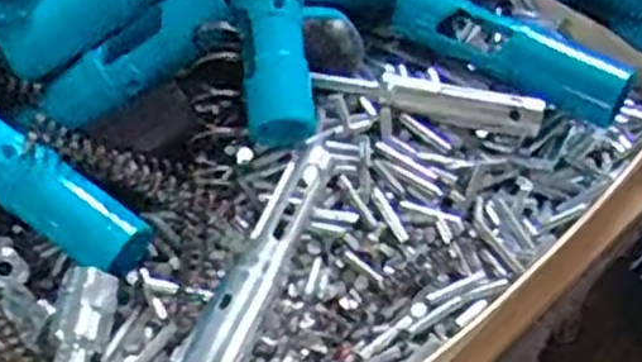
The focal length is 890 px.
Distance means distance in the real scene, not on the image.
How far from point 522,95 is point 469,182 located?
0.188 feet

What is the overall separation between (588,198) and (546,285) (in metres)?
0.056

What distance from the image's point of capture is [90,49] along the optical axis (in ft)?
1.431

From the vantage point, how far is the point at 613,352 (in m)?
0.779

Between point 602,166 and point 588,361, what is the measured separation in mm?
396

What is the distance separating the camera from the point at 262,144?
1.374ft

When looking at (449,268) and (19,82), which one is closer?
(449,268)

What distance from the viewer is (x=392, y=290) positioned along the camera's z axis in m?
0.382

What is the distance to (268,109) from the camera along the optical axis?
0.407 meters

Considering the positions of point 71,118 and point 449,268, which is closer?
point 449,268

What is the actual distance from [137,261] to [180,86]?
0.279 feet

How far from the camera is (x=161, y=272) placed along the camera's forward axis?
387 millimetres

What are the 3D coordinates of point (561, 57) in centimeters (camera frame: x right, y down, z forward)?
(11.7, -6.0, 43.3)

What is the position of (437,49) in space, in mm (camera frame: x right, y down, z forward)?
(61, -67, 463)

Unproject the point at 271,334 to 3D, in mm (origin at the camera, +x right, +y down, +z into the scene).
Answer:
(-20, 63, 364)

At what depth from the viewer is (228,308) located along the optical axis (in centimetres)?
35.0

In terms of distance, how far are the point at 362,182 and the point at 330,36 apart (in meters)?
0.082

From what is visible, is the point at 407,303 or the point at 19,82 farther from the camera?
the point at 19,82

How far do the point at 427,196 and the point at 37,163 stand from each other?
0.559ft

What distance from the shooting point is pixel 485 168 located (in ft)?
1.357

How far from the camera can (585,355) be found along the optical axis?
792 millimetres
